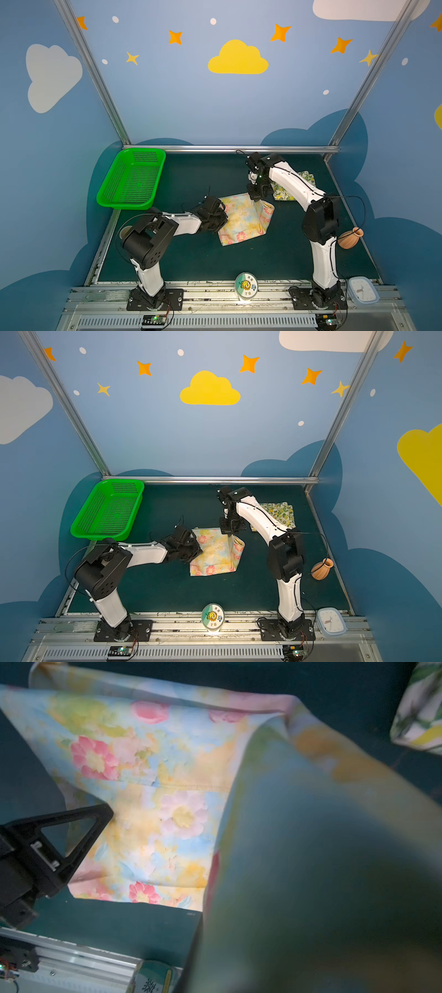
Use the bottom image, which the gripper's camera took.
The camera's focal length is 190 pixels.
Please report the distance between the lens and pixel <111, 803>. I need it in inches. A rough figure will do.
7 in.
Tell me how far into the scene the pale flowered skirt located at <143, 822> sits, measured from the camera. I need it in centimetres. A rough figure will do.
19 cm.
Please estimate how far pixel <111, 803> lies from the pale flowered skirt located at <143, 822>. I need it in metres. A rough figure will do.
0.04 m.
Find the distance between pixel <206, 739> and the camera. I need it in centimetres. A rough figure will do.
14 cm.
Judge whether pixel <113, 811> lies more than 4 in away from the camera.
Yes.
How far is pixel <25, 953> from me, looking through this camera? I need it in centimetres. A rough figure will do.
34 cm.
